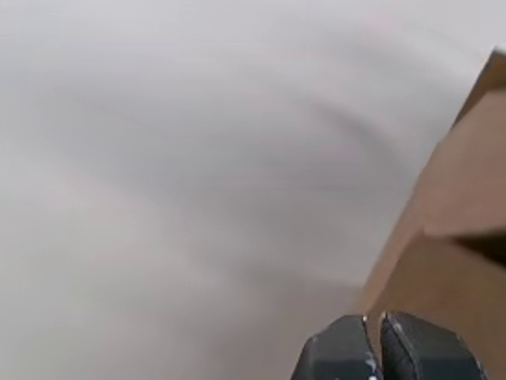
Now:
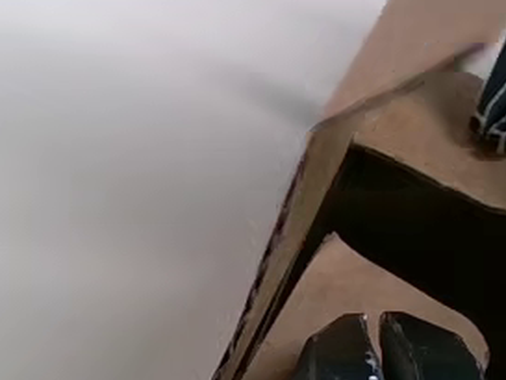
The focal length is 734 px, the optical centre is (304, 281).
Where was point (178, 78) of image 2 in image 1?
[268, 149]
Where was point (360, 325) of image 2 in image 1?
on the gripper
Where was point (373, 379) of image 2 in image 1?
on the gripper
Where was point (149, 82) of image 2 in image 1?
[244, 151]
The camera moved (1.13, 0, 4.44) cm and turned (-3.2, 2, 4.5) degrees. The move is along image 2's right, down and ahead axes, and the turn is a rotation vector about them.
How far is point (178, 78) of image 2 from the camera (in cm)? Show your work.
Match in image 1: (268, 149)
Lens distortion: small
Corrected for the turn = (268, 149) rotated by (3.2, -2, -4.5) degrees = (230, 110)
Shift in x = 230 - 178 = 52 px
Pixels from centre = 230 - 304 = -74 px
Depth = (focal length * move right - pixels from centre * move ahead) / shift = (734 * 1.13 - (-74) * 4.44) / 52 = (829.42 - (-328.56)) / 52 = 1157.98 / 52 = 22.3 cm
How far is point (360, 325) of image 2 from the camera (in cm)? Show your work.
Match in image 1: it moves with the camera, so can't triangulate
Estimated depth ≈ 9.1 cm
